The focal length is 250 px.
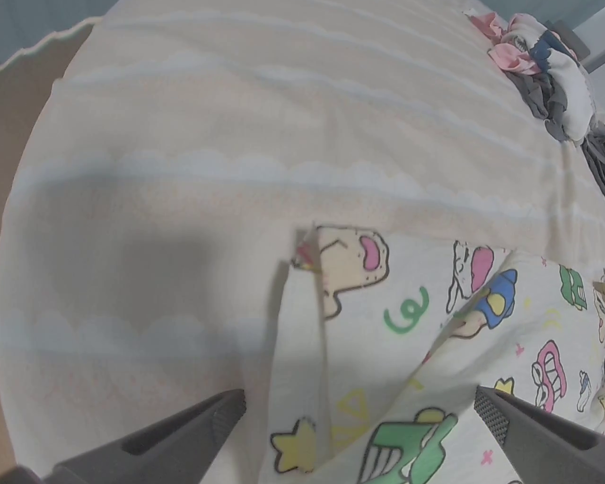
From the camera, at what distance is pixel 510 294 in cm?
10.1

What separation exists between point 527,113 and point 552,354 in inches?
14.14

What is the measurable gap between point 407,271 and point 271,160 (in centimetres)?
8.6

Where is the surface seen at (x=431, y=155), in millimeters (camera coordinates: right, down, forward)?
(87, -64, 154)

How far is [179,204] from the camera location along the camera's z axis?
0.11m

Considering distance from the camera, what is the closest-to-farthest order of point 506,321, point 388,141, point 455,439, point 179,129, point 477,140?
point 455,439
point 506,321
point 179,129
point 388,141
point 477,140

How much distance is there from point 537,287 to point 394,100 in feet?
0.55

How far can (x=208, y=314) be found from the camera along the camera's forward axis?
96mm

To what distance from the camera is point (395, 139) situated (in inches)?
5.92

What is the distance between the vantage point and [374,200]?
0.13m

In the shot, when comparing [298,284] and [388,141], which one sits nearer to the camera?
[298,284]

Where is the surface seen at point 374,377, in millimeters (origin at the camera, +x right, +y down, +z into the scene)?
(24, 49, 77)

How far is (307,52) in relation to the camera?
0.540ft

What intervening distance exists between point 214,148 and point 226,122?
0.061 feet

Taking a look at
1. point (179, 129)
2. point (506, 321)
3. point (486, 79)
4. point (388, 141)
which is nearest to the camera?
point (506, 321)

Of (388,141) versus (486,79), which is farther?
(486,79)

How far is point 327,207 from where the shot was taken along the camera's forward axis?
12.3 centimetres

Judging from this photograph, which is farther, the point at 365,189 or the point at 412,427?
the point at 365,189

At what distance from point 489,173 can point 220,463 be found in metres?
0.26

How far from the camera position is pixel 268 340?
0.314ft

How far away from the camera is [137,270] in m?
0.10

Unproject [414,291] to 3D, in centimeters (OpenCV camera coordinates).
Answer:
(4.4, 2.0, 9.0)

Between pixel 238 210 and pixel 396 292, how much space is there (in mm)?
78
